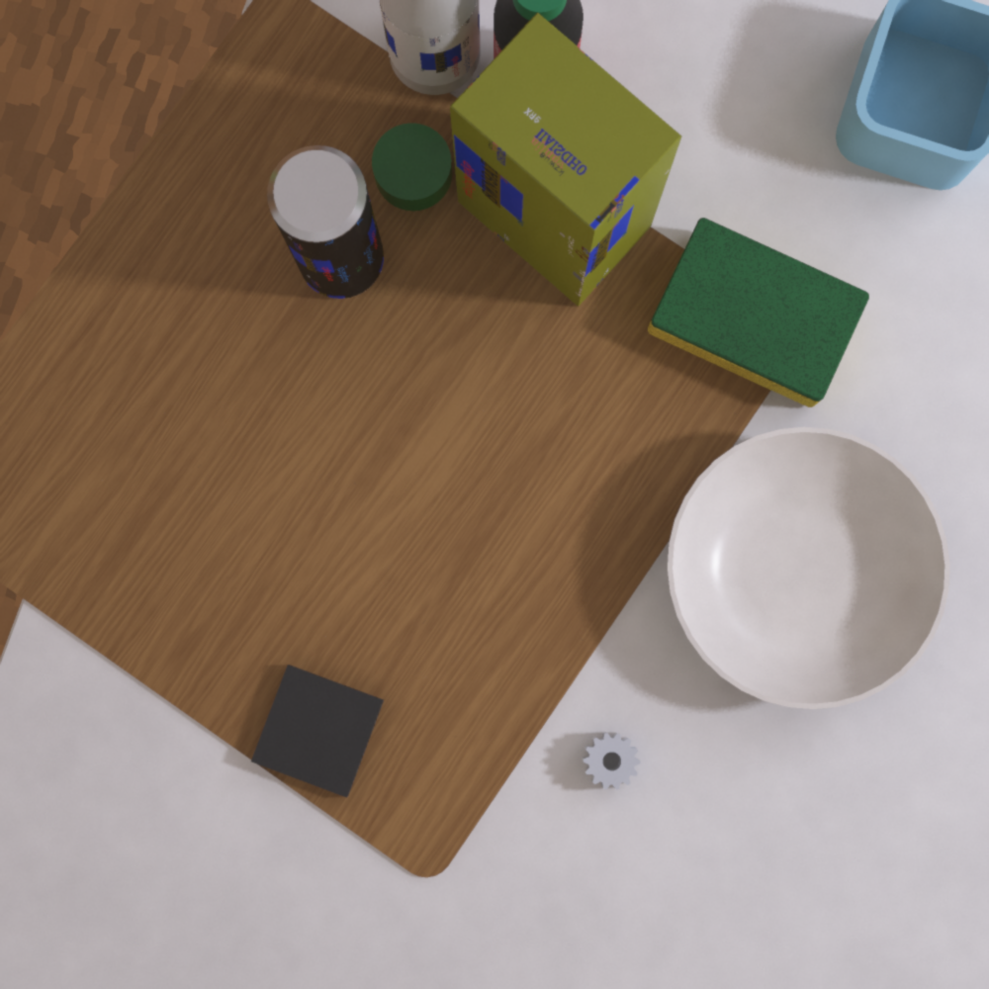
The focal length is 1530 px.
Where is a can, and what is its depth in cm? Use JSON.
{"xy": [326, 221], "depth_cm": 81.2}
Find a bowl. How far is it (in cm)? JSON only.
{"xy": [808, 568], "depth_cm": 92.3}
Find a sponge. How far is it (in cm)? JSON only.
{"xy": [759, 313], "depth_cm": 91.4}
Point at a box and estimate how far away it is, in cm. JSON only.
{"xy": [559, 158], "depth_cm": 78.5}
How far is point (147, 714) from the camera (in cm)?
91.8
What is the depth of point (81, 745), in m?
0.916
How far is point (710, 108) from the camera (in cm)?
96.0
